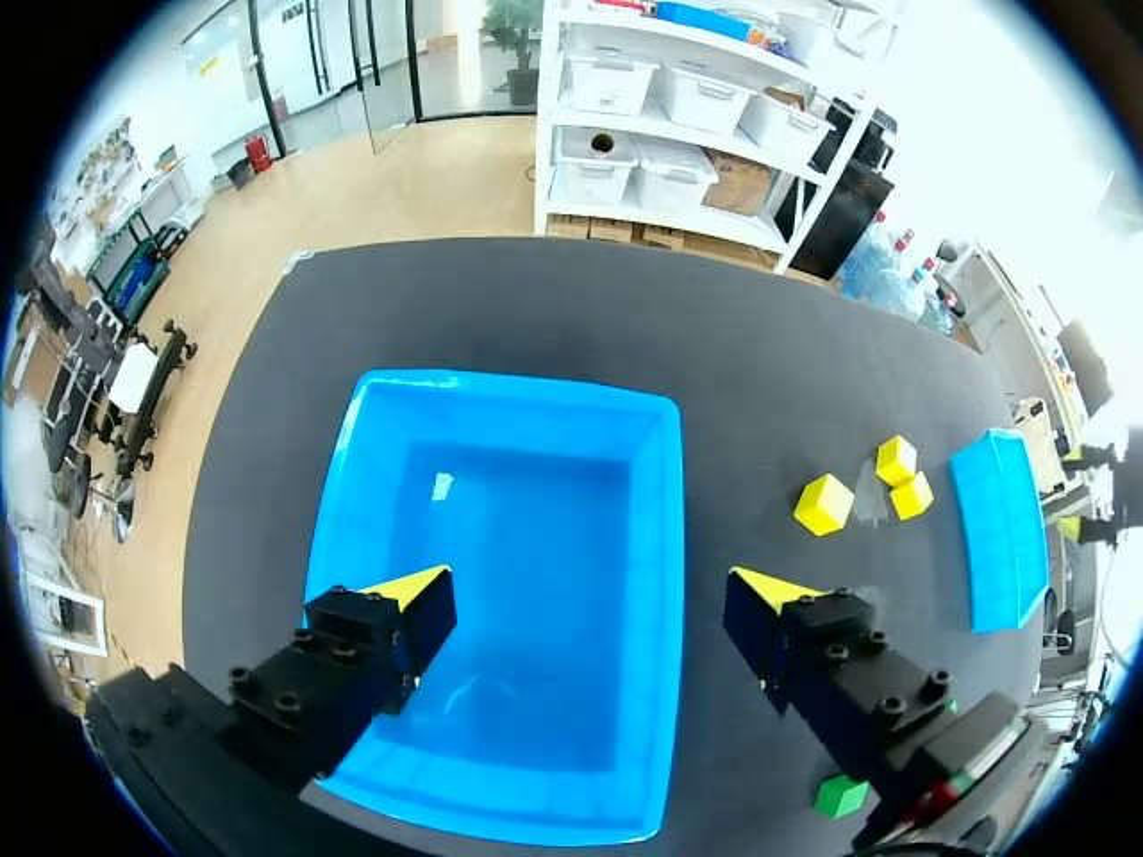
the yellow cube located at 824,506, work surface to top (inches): 1
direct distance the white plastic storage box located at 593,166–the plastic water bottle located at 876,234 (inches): 56
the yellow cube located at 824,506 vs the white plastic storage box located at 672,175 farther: white plastic storage box
